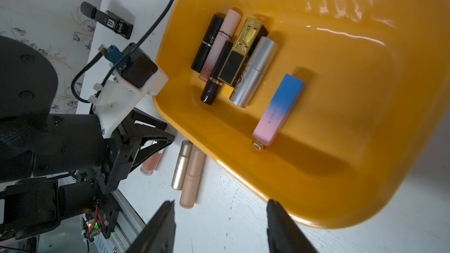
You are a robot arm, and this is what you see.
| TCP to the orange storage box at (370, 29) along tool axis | 10.7 centimetres. |
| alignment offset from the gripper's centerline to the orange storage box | Right 13.1 centimetres, up 7.5 centimetres. |
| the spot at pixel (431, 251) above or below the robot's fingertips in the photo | Below. |
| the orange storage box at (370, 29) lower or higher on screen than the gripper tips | Higher. |
